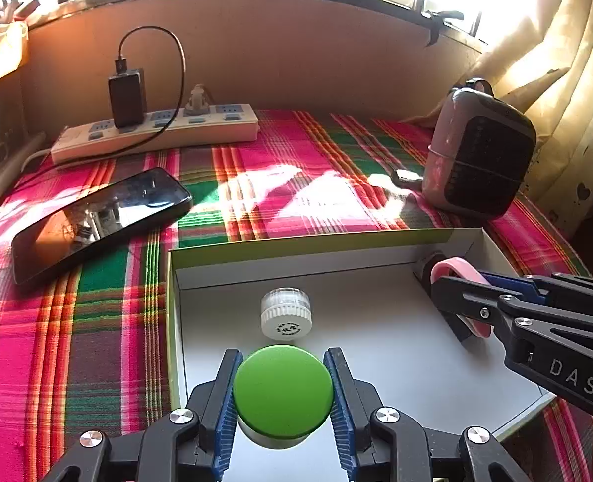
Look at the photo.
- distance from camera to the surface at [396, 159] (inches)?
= 14.9
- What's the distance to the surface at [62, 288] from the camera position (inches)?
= 6.5
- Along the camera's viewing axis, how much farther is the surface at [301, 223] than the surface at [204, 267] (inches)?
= 2.8
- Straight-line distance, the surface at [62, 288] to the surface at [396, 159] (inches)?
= 15.3
